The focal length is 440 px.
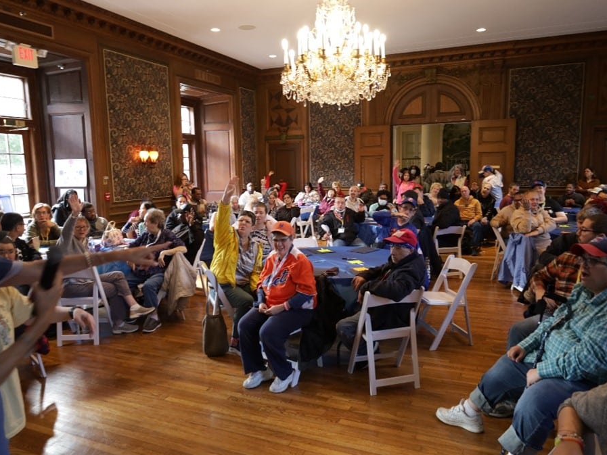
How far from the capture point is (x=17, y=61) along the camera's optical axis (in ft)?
20.0

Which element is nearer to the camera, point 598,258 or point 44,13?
point 598,258

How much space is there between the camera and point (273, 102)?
11.9 meters

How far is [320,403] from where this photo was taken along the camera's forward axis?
10.4ft

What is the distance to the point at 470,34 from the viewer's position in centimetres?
912

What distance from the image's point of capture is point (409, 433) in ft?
9.16

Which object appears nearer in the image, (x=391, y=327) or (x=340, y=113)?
(x=391, y=327)

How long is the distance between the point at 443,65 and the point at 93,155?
789 centimetres

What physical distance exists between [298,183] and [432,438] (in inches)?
385

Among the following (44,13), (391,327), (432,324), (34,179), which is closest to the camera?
(391,327)

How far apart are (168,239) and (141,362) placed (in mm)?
1403

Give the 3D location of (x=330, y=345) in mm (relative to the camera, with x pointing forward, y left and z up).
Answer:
(3717, -226, -984)

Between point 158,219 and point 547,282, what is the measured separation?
3758 millimetres

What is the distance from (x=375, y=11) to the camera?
24.6 ft

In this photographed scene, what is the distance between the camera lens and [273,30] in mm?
8409

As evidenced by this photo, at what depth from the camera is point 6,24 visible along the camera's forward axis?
19.2 ft

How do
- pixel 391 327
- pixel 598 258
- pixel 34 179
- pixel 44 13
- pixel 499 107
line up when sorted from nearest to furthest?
pixel 598 258 < pixel 391 327 < pixel 44 13 < pixel 34 179 < pixel 499 107

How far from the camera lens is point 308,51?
627cm

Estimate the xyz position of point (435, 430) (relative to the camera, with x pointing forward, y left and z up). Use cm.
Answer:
(282, -83, -128)

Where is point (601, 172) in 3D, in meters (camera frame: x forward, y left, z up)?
(9.75, -6.50, 1.21)

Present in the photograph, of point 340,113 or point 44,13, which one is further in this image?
point 340,113

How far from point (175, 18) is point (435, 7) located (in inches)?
173

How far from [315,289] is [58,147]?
635cm
